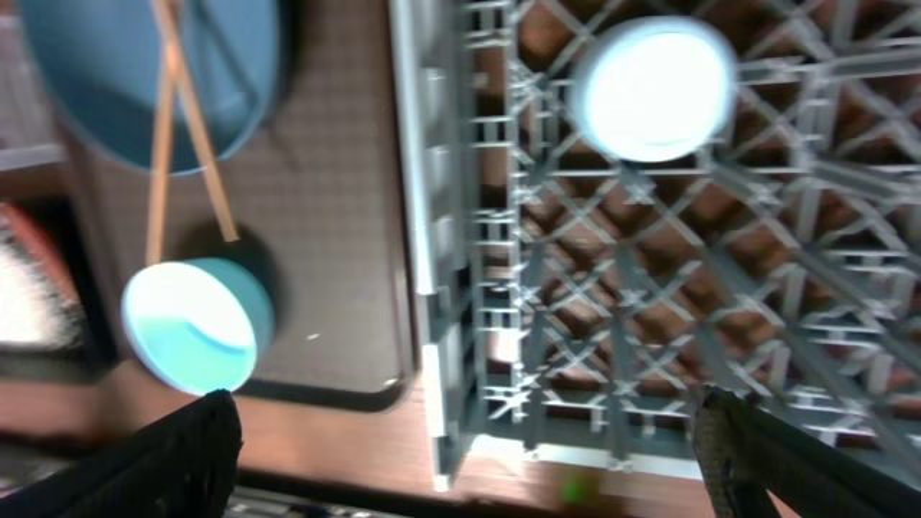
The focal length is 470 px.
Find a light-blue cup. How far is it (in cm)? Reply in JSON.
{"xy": [196, 304], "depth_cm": 41.8}
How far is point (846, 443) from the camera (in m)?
0.309
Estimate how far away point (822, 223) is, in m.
0.273
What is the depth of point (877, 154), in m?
0.257
